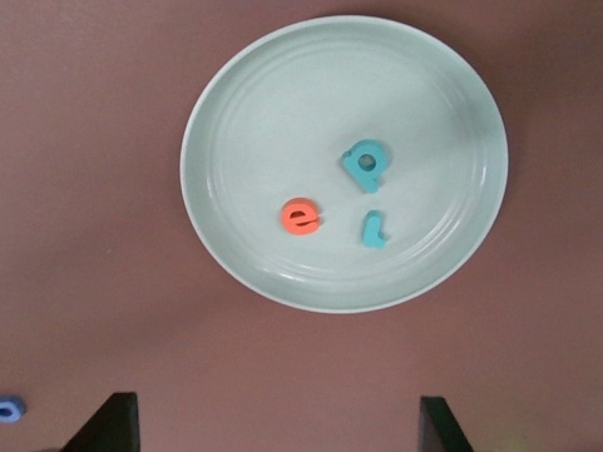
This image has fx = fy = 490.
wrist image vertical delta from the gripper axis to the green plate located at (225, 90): Up by 126 mm
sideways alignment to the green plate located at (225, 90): Left by 40 mm
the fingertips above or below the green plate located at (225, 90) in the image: Below
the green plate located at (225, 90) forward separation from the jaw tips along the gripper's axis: 131 mm
